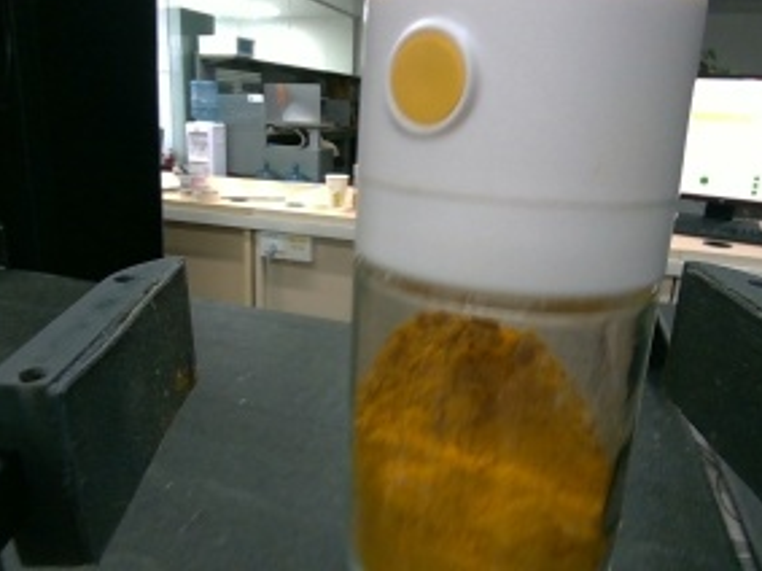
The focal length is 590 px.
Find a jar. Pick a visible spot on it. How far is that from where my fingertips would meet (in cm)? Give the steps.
Where the fingertips would meet: pixel (420, 281), depth ≈ 11.2 cm
Jar: pixel (531, 168), depth ≈ 7.8 cm
Ahead = object depth - fingertip depth = 7.8 - 11.2 = -3.4 cm
Right of the fingertips ≈ 1.2 cm
Down from the fingertips ≈ -1.7 cm
Distance = √(ahead² + right² + down²) = √((-3.4)² + 1.2² + (-1.7)²) = 4.0 cm
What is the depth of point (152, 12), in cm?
149.6
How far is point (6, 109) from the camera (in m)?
1.253
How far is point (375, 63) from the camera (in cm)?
8.7
